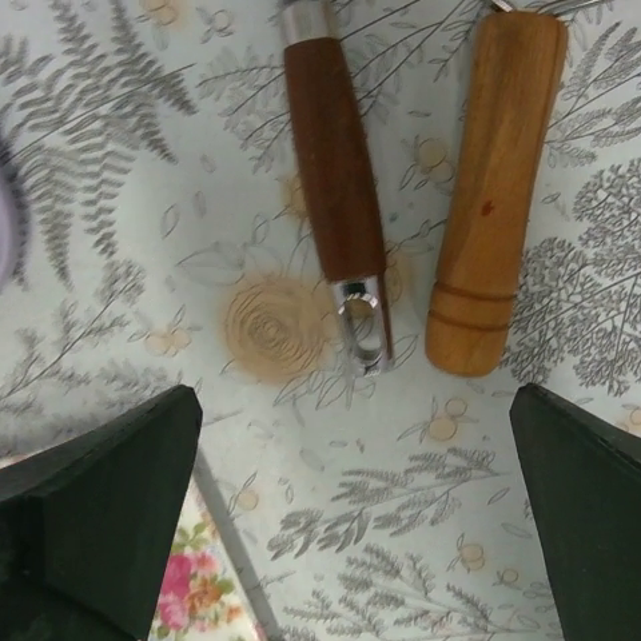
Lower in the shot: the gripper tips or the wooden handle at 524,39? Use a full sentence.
In the shot, the gripper tips appear lower than the wooden handle at 524,39.
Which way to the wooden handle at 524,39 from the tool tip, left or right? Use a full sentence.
For alignment with the wooden handle at 524,39, the direction of travel is right.
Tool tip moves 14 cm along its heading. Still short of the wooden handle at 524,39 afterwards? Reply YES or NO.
NO.
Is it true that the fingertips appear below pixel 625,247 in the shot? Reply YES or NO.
YES.
